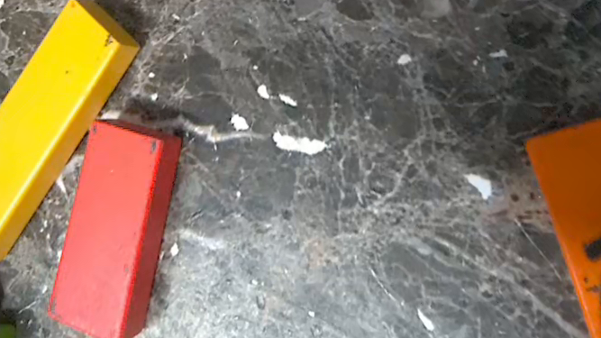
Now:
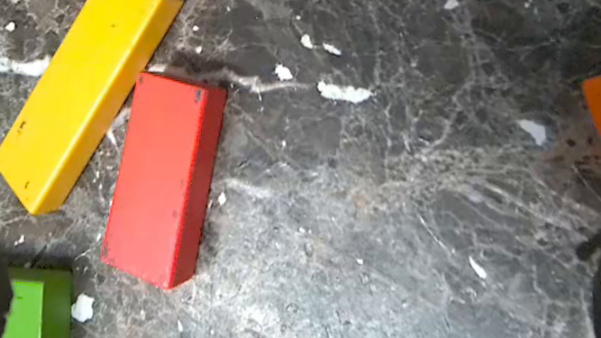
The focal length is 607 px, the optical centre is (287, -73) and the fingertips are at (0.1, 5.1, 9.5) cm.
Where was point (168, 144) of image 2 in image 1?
[122, 193]
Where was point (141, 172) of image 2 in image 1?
[91, 221]
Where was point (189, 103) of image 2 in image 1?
[144, 151]
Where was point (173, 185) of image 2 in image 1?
[125, 235]
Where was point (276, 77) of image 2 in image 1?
[231, 127]
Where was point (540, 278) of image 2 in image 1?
[484, 330]
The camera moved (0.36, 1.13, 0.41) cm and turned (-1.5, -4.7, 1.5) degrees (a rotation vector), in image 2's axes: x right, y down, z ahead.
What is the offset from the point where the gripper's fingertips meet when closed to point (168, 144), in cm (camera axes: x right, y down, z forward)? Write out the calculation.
Match in image 1: (122, 193)
Lens distortion: small, but non-square pixels can throw off triangulation
Depth by eye ≈ 20.5 cm
Right of the camera ≈ -4.0 cm
Down from the camera ≈ 6.8 cm
From the fingertips = (right, down, depth) - fingertips = (-4.0, 6.8, 20.5) - (0.1, 5.1, 9.5) = (-4.1, 1.7, 11.0) cm
Would the fingertips close on that exact spot? no
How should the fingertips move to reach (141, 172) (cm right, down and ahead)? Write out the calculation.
Match in image 1: (91, 221)
Lens distortion: small, but non-square pixels can throw off triangulation
Depth by eye ≈ 20.7 cm
Right of the camera ≈ -5.0 cm
Down from the camera ≈ 7.8 cm
From the fingertips = (right, down, depth) - fingertips = (-5.0, 7.8, 20.7) - (0.1, 5.1, 9.5) = (-5.1, 2.7, 11.2) cm
Would the fingertips close on that exact spot? no
